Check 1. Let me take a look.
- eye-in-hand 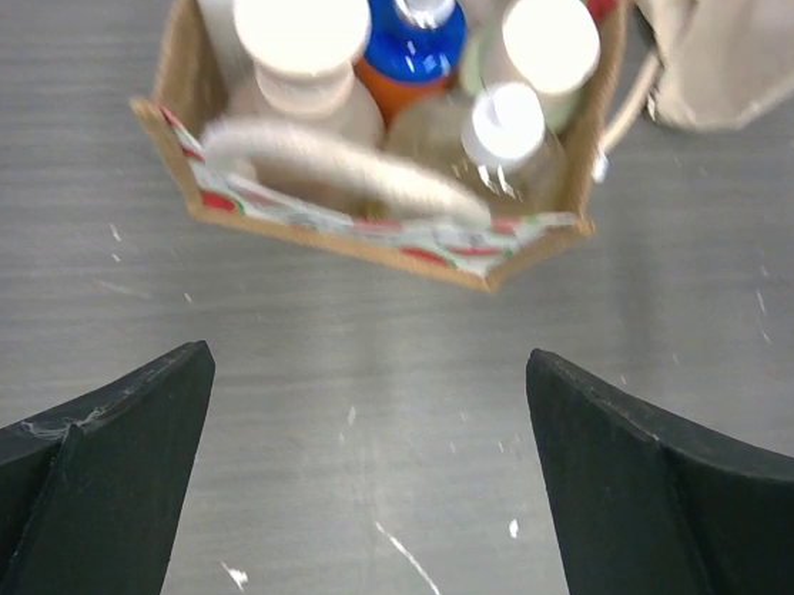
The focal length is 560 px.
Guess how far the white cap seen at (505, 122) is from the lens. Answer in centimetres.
21.9
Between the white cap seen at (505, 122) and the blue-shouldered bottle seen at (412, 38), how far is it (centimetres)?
7.9
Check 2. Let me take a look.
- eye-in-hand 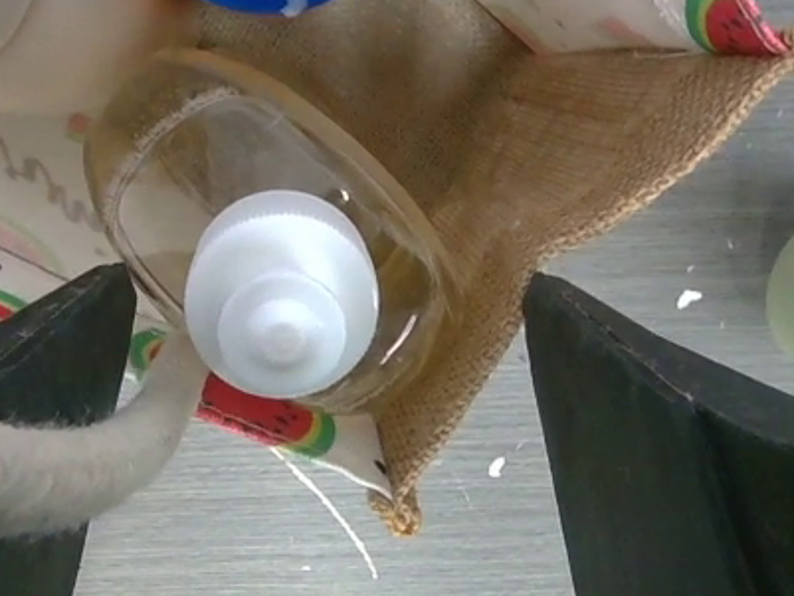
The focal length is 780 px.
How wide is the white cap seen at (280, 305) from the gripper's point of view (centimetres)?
3.1
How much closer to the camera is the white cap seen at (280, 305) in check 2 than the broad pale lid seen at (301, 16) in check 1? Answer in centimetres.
8.2
